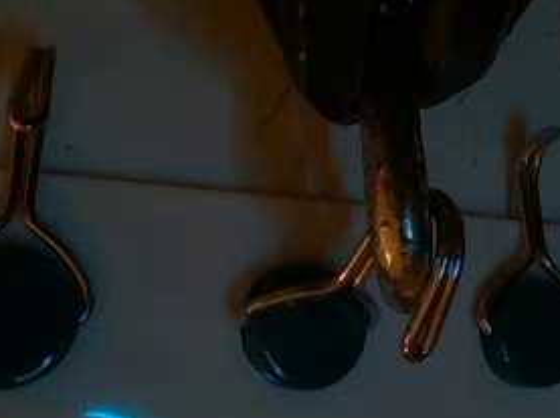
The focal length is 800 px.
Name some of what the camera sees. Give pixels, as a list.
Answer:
- metal key ring (407, 235)

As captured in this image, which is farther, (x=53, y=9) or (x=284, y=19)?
(x=53, y=9)

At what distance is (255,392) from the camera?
0.457 feet

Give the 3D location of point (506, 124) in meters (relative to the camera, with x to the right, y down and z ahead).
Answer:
(0.044, -0.017, 0.155)

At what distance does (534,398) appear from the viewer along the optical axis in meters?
0.158

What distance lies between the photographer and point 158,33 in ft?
0.441

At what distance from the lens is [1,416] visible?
12.6 centimetres

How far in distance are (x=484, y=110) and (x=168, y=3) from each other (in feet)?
0.207

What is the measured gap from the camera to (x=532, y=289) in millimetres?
154

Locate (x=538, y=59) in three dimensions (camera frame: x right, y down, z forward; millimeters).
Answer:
(52, -30, 159)

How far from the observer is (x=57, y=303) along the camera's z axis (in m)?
0.126

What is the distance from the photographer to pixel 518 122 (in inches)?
6.16

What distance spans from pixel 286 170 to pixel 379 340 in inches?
1.41

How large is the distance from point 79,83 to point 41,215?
0.022 m

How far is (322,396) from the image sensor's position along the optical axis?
0.472ft
